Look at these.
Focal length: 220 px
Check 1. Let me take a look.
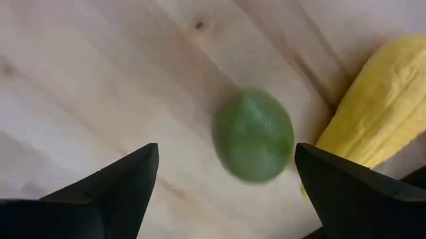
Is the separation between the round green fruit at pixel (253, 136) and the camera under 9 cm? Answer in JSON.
{"estimate": false}
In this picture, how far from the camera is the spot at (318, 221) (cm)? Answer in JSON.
{"estimate_cm": 20.0}
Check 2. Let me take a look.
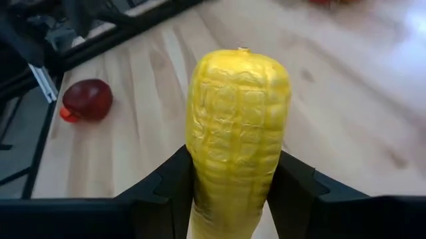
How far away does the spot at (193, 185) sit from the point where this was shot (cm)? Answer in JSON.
{"estimate_cm": 9.0}
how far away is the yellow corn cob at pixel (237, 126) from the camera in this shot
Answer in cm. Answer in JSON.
{"estimate_cm": 7.1}
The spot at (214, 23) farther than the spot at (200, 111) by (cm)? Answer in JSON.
{"estimate_cm": 38.8}
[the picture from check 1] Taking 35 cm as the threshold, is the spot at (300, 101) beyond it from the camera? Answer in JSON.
{"estimate": false}
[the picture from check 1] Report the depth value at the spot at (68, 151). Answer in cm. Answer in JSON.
{"estimate_cm": 16.0}
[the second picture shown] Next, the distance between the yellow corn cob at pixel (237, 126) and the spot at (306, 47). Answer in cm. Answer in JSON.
{"estimate_cm": 31.4}
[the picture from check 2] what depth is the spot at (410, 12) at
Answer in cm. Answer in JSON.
{"estimate_cm": 30.6}
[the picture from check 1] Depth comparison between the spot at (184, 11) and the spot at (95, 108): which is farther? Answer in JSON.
{"estimate": "spot at (95, 108)"}
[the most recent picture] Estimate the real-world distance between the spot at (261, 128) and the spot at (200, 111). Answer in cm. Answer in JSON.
{"estimate_cm": 2.1}
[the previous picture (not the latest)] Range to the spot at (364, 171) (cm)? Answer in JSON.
{"estimate_cm": 7.3}
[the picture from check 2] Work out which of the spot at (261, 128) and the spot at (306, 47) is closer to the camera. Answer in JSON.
{"estimate": "spot at (261, 128)"}
